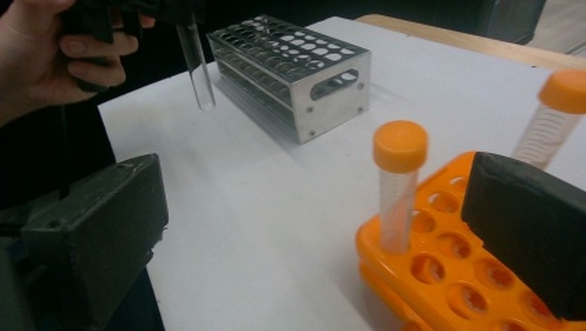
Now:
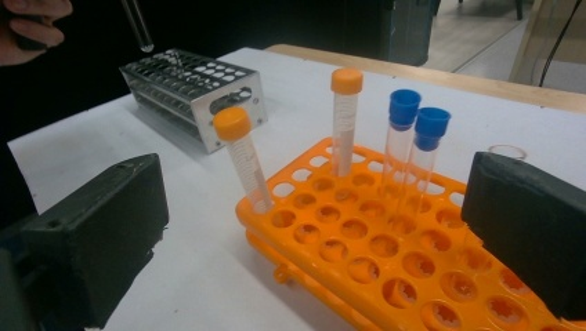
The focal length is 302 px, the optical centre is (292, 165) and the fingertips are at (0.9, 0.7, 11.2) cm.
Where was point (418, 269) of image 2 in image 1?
out of view
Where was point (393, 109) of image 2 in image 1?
out of view
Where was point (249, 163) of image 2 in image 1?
[406, 201]
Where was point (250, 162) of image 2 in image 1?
[407, 199]
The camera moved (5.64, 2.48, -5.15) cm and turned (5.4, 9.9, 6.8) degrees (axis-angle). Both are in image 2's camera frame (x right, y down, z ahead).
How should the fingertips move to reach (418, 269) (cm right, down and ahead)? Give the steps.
Match in image 1: out of view, so can't triangulate
Estimated depth ≈ 17.8 cm
Right of the camera = (x - centre x) × depth / focal length = (418 - 292) × 17.8 / 302 = 7.4 cm
Down from the camera = (y - centre y) × depth / focal length = (269 - 165) × 17.8 / 302 = 6.1 cm
Offset = (right, down, depth) - fingertips = (7.4, 6.1, 17.8) - (0.9, 0.7, 11.2) = (6.5, 5.4, 6.6) cm
Between the fingers? no
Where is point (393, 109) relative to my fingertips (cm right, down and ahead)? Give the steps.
Match in image 1: out of view, so can't triangulate
Estimated depth ≈ 16.6 cm
Right of the camera = (x - centre x) × depth / focal length = (393 - 292) × 16.6 / 302 = 5.6 cm
Down from the camera = (y - centre y) × depth / focal length = (109 - 165) × 16.6 / 302 = -3.1 cm
Offset = (right, down, depth) - fingertips = (5.6, -3.1, 16.6) - (0.9, 0.7, 11.2) = (4.7, -3.8, 5.4) cm
Between the fingers? no
